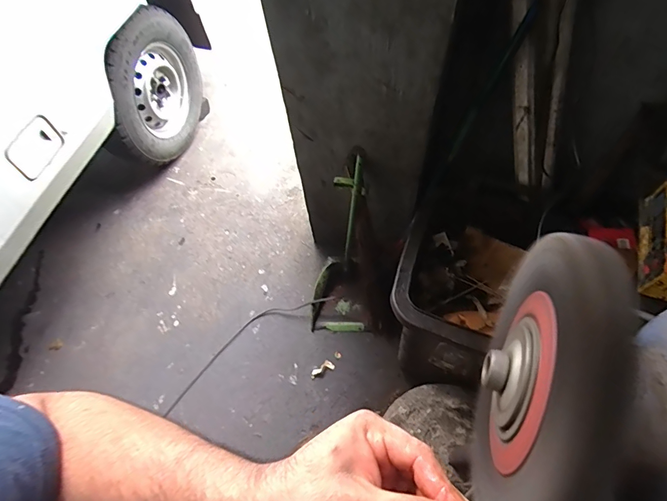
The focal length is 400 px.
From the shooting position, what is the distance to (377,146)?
104.6 cm

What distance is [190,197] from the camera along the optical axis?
225.4 centimetres

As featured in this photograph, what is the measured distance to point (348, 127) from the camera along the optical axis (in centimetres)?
104.6

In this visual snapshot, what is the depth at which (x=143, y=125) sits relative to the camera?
2.060 metres

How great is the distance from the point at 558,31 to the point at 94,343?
1917 millimetres

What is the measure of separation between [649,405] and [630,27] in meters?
0.929

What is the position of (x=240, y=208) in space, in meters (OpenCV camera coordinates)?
(-0.471, -0.214, 2.082)

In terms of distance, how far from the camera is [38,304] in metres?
1.875

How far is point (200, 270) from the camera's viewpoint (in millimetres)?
1843

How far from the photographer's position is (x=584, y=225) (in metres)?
1.019

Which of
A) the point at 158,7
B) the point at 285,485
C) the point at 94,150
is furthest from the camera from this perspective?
the point at 158,7

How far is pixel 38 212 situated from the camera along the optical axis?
56.82 inches

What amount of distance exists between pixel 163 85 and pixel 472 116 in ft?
6.387

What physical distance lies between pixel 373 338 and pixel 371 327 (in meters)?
0.047

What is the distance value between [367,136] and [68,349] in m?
1.537

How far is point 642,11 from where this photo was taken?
76.6cm

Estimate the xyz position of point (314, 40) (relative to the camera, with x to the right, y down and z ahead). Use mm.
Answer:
(-38, -432, 834)

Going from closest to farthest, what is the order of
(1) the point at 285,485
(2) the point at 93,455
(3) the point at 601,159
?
(1) the point at 285,485
(2) the point at 93,455
(3) the point at 601,159

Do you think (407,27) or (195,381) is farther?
(195,381)

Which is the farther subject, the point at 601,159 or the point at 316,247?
the point at 316,247

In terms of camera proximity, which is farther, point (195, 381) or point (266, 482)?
point (195, 381)

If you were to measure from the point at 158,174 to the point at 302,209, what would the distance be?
3.968 feet

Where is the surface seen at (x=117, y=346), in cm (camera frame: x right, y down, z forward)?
(-89.4, 39.8, 170.7)
